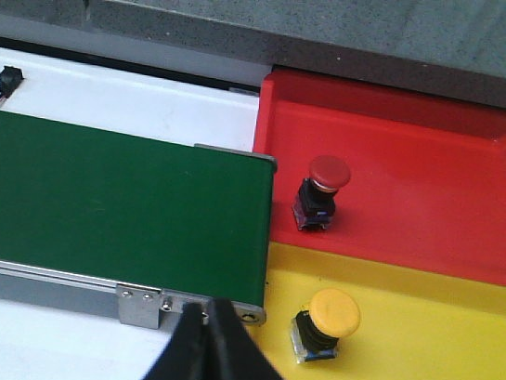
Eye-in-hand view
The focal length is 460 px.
**Question:** Which side of the frame, right or left, holds the yellow tray @ (x=418, y=376)?
**Answer:** Right

**Question:** If your eyes travel up the frame, which of the yellow button @ (x=333, y=310) or the red button @ (x=330, y=171) is the final one they meet?
**Answer:** The red button

